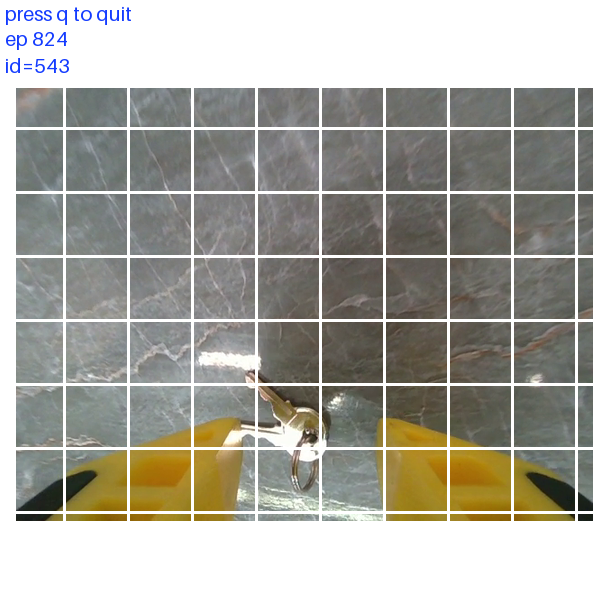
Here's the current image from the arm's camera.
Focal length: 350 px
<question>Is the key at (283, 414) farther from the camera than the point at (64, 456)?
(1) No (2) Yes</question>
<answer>1</answer>
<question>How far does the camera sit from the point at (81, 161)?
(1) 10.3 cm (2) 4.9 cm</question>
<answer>1</answer>
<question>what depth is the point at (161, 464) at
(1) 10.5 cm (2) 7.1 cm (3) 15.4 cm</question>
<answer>2</answer>
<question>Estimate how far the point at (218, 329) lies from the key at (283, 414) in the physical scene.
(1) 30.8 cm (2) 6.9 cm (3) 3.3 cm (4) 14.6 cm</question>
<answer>3</answer>
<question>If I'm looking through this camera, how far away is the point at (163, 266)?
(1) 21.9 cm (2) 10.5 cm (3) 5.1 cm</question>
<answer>2</answer>
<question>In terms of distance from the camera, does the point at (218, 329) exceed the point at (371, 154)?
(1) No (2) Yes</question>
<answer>2</answer>
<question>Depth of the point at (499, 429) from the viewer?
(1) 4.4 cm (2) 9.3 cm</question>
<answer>2</answer>
